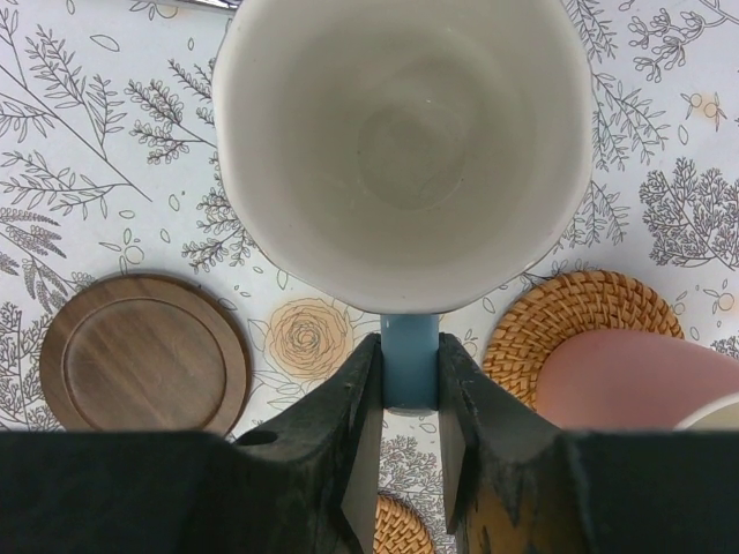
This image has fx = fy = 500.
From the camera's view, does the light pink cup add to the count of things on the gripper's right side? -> yes
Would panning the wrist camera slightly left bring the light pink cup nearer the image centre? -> no
